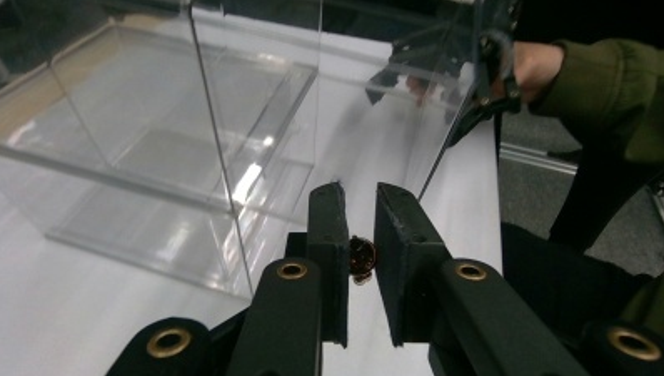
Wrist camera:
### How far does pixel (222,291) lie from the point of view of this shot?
27.9 cm

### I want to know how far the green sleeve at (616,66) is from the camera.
33.4 cm

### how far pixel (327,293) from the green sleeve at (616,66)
38.9 cm

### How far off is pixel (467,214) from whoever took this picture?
34.5 cm

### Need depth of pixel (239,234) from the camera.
20.0 cm

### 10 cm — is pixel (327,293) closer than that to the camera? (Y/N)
Y

